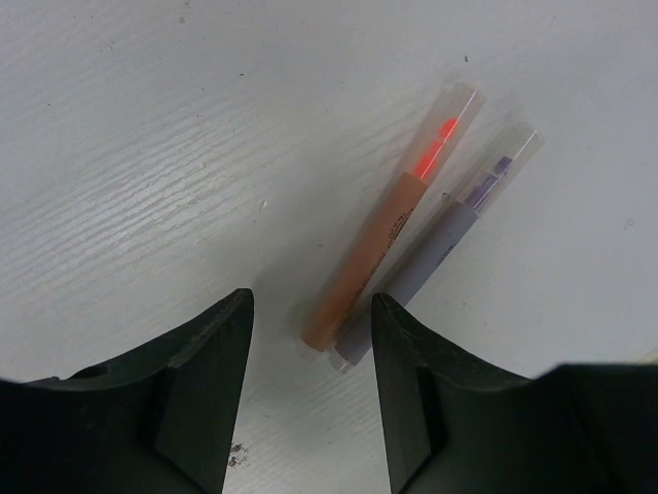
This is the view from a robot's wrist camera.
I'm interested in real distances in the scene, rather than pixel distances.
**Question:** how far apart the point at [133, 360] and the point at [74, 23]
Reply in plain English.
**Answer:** As the crow flies, the point at [133, 360] to the point at [74, 23] is 12.0 cm.

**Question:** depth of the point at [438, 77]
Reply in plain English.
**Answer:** The camera is separated from the point at [438, 77] by 15.0 cm.

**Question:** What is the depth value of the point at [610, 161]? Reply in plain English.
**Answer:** The estimated depth of the point at [610, 161] from the camera is 16.3 cm.

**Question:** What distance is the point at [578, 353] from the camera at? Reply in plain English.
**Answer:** The camera is separated from the point at [578, 353] by 17.7 cm.

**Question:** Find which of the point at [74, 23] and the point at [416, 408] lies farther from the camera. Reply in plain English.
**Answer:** For the point at [74, 23] versus the point at [416, 408], the deeper object is the point at [74, 23].

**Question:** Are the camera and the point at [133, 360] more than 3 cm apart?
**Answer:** yes

